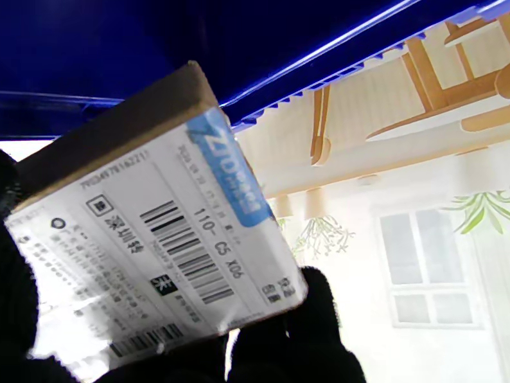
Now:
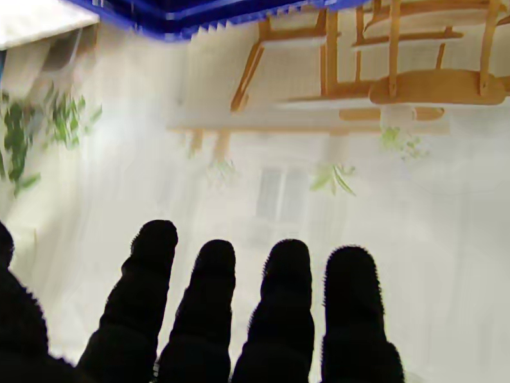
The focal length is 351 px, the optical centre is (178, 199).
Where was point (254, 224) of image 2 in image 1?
[394, 294]
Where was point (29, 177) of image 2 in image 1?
hidden
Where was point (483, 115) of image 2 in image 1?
out of view
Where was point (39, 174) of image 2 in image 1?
hidden
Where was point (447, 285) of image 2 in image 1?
out of view
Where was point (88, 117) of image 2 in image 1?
hidden
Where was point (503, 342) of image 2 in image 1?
out of view
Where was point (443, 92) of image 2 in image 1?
out of view
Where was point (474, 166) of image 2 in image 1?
out of view
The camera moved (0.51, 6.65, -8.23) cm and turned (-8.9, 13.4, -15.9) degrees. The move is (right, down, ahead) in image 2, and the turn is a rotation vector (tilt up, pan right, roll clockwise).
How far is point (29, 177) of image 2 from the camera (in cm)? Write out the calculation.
Match in image 1: hidden, so can't triangulate
Estimated depth ≈ 89.2 cm
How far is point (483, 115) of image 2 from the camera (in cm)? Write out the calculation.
Match in image 1: out of view, so can't triangulate
Estimated depth ≈ 50.9 cm
